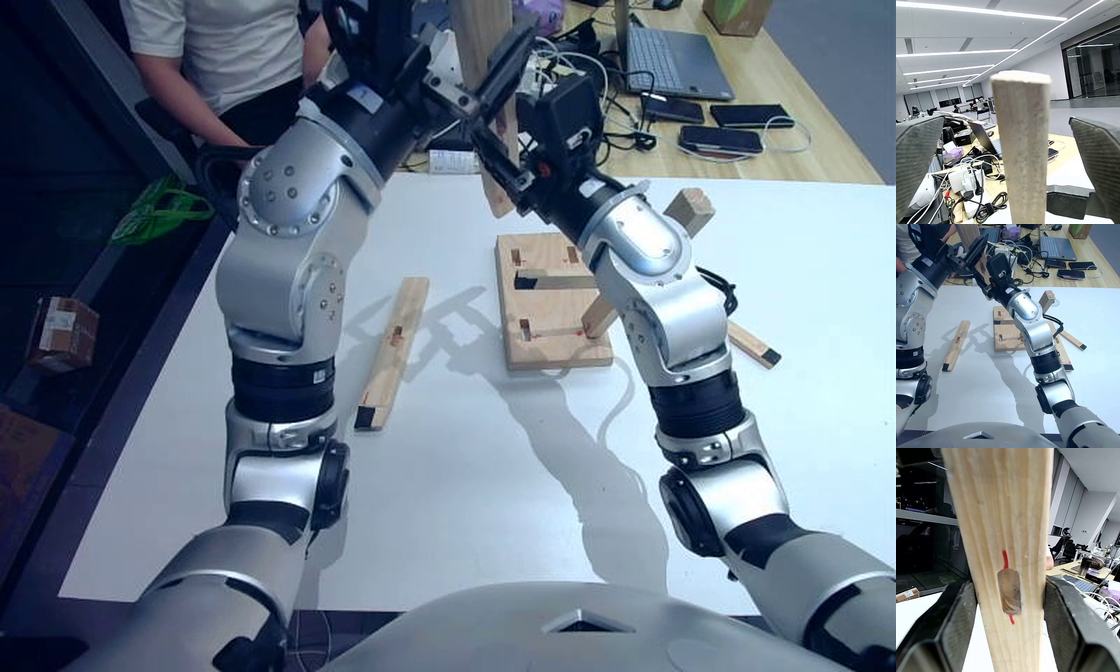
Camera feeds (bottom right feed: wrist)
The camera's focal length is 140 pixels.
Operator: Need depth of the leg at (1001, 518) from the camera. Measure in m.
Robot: 0.066 metres.
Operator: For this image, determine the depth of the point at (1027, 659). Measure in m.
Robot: 0.103 metres.
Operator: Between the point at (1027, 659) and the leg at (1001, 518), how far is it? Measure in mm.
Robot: 103 millimetres.
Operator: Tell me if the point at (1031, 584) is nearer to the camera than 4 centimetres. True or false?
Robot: False.
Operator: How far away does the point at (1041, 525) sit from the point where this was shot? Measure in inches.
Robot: 2.6 inches.
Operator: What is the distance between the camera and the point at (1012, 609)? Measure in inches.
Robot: 3.3 inches.
